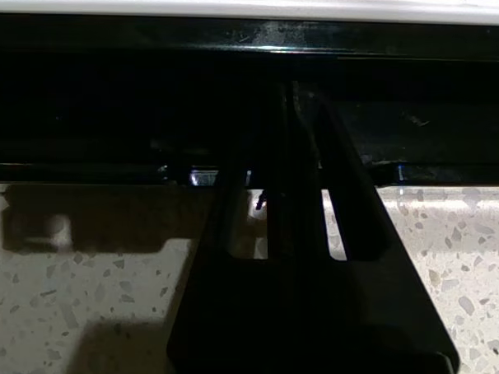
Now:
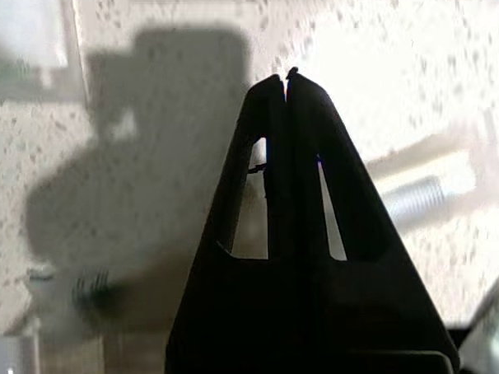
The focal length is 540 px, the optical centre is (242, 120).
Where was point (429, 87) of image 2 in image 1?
out of view
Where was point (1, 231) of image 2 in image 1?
out of view
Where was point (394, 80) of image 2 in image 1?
out of view
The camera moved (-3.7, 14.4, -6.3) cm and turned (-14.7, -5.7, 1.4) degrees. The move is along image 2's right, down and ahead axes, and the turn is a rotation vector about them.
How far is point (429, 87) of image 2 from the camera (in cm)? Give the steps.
In image 1: out of view, so can't triangulate
Estimated depth ~ 23.7 cm
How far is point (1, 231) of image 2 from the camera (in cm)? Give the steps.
In image 1: out of view, so can't triangulate
Estimated depth ~ 24.9 cm
